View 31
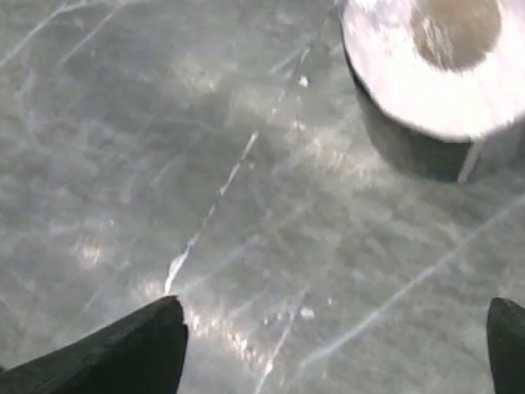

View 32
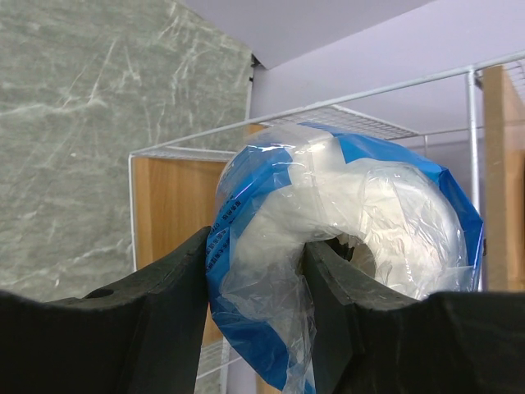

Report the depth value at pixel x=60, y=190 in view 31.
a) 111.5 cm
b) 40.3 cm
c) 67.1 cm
b) 40.3 cm
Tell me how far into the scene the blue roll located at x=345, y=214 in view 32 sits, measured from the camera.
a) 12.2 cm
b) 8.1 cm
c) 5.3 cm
a) 12.2 cm
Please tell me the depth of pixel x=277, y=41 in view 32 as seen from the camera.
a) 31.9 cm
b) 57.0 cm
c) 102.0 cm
b) 57.0 cm
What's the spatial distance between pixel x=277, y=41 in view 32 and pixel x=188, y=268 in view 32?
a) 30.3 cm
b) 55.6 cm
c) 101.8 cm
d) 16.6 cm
b) 55.6 cm
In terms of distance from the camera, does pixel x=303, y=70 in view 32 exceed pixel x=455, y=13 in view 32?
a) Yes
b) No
a) Yes
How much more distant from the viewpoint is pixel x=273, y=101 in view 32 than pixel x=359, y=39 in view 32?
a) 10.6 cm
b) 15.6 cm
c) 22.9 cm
a) 10.6 cm
